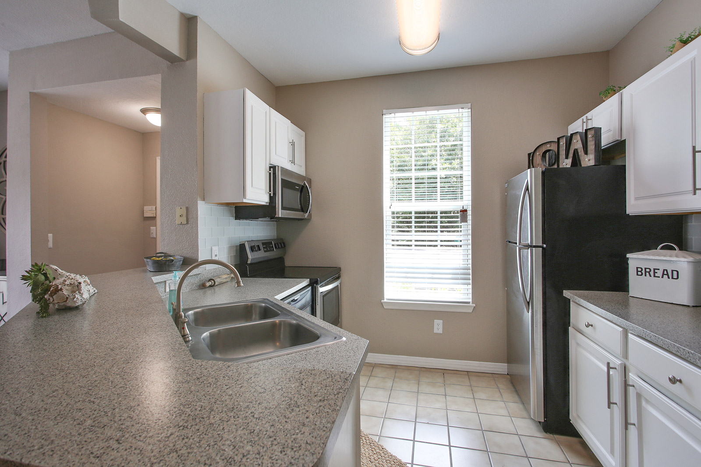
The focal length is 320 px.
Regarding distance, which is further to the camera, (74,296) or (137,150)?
(137,150)

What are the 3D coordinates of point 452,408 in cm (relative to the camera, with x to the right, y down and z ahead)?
(72, 123, 228)

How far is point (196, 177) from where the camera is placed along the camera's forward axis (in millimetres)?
2164

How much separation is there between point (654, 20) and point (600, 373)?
226 centimetres

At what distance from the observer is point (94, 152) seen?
332cm

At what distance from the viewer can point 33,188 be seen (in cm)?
253

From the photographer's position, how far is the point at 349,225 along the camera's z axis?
311 cm

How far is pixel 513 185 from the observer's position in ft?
7.73

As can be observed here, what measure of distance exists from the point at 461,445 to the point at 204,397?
188 cm

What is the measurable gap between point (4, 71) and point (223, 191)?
2.63 metres

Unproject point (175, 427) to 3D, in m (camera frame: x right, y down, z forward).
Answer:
(-0.25, 0.28, 0.47)

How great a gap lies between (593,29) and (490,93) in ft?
2.48

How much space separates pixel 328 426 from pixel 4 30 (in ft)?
11.4

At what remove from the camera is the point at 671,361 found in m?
1.15

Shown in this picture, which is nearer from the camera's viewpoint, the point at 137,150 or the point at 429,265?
the point at 429,265

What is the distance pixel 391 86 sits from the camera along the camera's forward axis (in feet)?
9.88

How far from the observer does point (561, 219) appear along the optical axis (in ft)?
6.41

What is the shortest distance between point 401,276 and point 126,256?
3115 millimetres

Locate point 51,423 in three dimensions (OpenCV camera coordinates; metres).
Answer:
(-0.45, 0.29, 0.49)

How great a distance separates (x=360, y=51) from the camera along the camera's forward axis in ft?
8.57

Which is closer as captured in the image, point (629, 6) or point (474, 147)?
point (629, 6)

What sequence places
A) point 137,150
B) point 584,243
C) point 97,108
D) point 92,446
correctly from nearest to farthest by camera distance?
point 92,446
point 584,243
point 97,108
point 137,150

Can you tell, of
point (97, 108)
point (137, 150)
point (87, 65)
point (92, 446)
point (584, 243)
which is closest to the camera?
point (92, 446)
